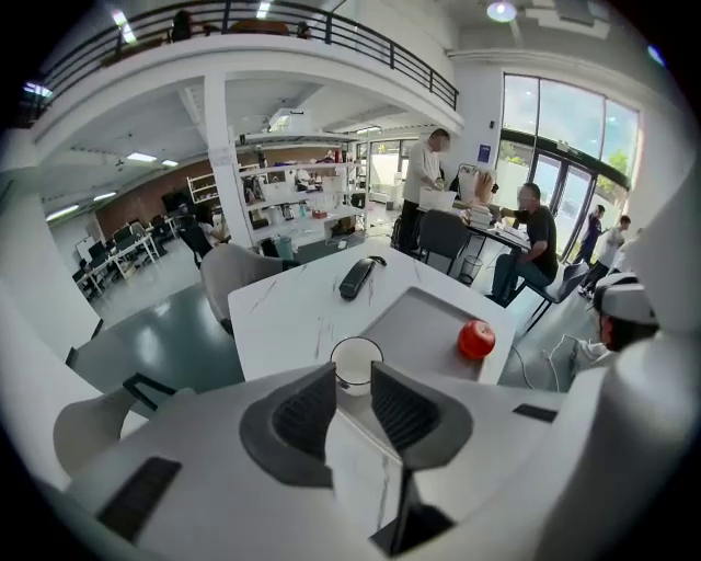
Input: Please determine whether pixel x=432, y=224 is closer to the camera than pixel x=269, y=287. Reply YES or NO.
Output: NO
Input: Pick the nearer of pixel x=439, y=356 and pixel x=288, y=222.
Output: pixel x=439, y=356
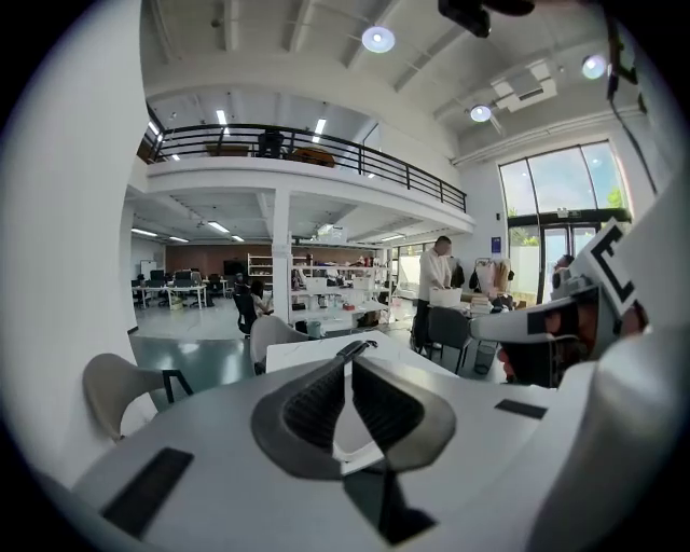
Input: Please determine whether pixel x=253, y=194 is closer to the camera than pixel x=419, y=177. Reply YES or NO.
Output: YES
Input: Pick the nearer of pixel x=233, y=374 and pixel x=478, y=240.
Output: pixel x=233, y=374
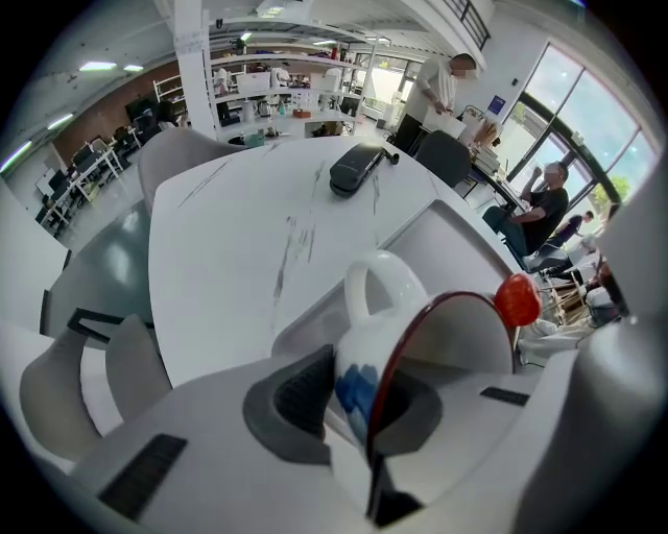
Input: Please determine whether pixel x=285, y=177 is closer to the camera than pixel x=400, y=168. Reply YES or NO.
Output: YES
Input: Pick the nearer of pixel x=395, y=162 and pixel x=329, y=263.
Output: pixel x=329, y=263
